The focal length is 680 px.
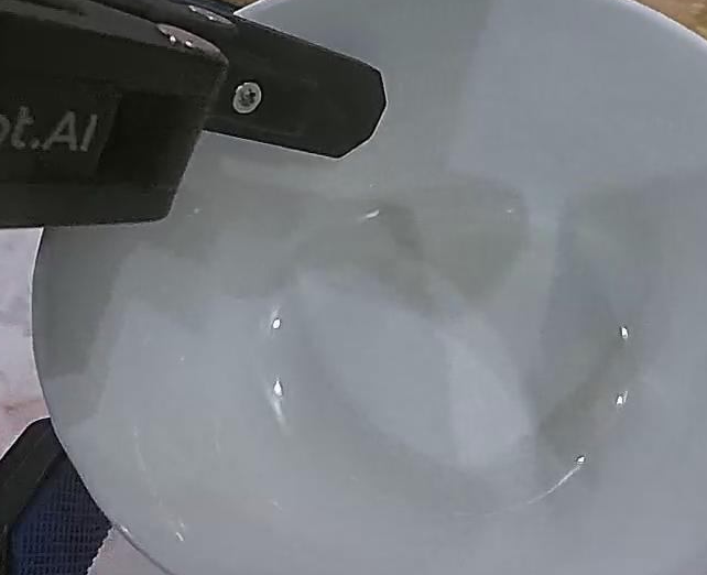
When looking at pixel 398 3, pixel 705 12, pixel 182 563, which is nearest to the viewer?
pixel 182 563

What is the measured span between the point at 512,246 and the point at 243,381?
56 millimetres

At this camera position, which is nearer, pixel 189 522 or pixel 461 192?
pixel 189 522

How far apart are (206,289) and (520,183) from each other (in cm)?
6.1

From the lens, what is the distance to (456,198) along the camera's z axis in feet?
0.423

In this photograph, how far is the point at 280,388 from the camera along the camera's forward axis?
11.6cm

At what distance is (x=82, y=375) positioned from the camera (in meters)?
0.091

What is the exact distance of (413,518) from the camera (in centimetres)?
10.3

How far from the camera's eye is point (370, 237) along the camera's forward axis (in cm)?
13.1

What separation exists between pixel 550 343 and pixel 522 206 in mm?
27

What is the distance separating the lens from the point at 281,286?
0.125 metres

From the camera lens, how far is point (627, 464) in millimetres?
99

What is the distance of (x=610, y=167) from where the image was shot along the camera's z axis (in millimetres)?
116

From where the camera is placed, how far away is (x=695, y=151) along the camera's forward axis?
102 mm

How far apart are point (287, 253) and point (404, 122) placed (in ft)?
0.108

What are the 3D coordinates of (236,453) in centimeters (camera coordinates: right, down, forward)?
(-1.8, 2.6, 10.3)

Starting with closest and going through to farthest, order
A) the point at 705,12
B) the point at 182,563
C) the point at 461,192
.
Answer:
the point at 182,563 → the point at 461,192 → the point at 705,12

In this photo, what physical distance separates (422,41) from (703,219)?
5.9 centimetres

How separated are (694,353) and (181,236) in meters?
0.086

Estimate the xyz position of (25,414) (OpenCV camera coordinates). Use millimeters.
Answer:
(-128, 54, 241)

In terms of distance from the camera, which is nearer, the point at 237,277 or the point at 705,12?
the point at 237,277

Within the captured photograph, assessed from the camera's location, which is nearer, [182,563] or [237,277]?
[182,563]

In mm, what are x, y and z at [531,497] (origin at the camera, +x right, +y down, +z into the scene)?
(28, 35, 105)
